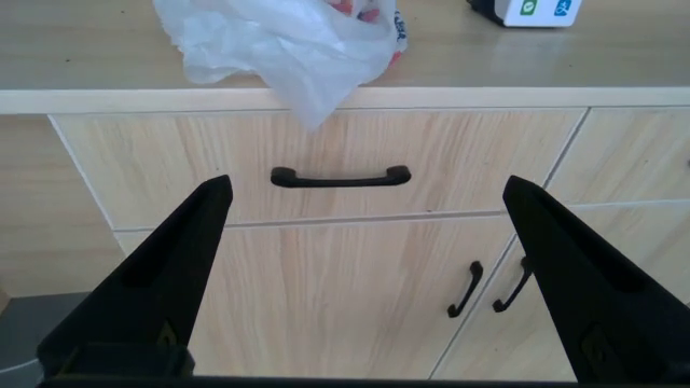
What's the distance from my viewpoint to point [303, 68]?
Around 20.1 centimetres.
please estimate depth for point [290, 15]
Depth: 20.0 centimetres.
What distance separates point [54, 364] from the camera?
Somewhere near 6.3 centimetres.
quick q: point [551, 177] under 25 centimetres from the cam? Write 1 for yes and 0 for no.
0
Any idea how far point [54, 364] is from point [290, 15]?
It comes to 19.3 centimetres.
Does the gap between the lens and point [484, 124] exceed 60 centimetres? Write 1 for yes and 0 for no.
0
